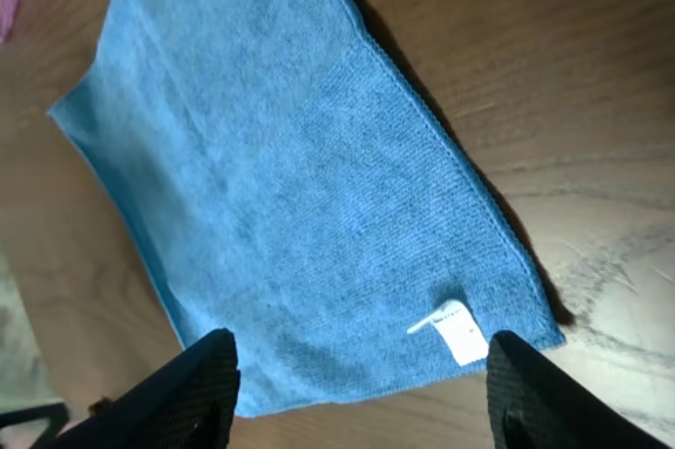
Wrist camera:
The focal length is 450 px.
Operator: As seen in the frame, on which horizontal side of the fingertips is the white tag?
Robot: right
Operator: Horizontal position check: is the white tag right or left of the cloth at (x=310, y=209) in the image?
Robot: right
Operator: If the robot picked up the white tag and carried it over to the cloth at (x=310, y=209), would it move up or down in the image?
Robot: up
